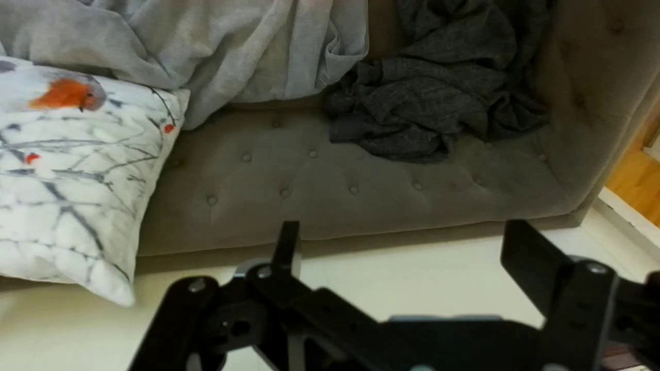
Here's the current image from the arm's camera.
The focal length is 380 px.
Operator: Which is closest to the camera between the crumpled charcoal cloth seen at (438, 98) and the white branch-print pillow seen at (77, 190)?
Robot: the white branch-print pillow
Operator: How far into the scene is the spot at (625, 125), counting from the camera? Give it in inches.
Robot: 32.7 in
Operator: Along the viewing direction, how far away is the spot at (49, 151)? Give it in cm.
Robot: 61.5 cm
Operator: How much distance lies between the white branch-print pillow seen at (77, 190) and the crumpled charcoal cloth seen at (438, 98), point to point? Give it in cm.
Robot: 74.4 cm
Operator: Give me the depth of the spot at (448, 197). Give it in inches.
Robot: 37.3 in
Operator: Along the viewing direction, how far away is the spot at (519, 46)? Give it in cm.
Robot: 92.5 cm
